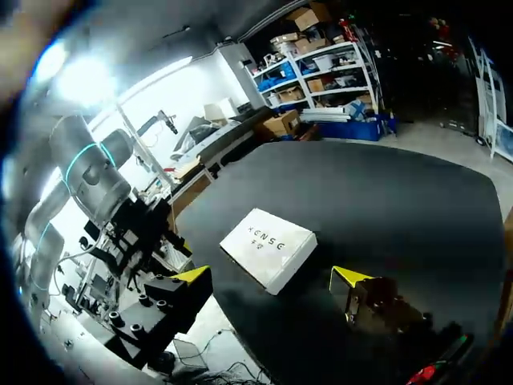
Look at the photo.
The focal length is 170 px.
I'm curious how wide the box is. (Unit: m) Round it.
0.15
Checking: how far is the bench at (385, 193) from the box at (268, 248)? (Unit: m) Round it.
0.32
